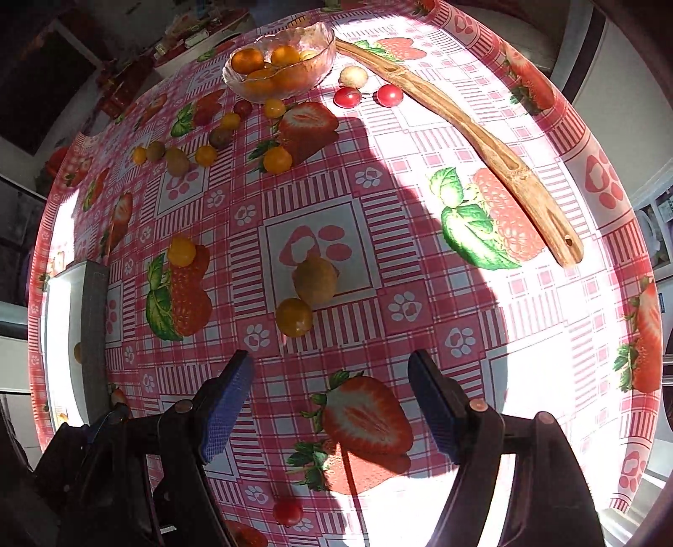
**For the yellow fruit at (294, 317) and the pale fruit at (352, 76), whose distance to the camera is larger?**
the pale fruit

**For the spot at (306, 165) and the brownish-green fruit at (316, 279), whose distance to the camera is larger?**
the spot at (306, 165)

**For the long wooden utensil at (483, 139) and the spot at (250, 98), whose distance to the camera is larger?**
the spot at (250, 98)

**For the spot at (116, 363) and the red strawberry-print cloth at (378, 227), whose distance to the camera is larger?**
the spot at (116, 363)

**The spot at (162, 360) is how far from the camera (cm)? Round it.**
around 18 cm

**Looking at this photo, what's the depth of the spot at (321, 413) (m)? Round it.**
around 0.15 m

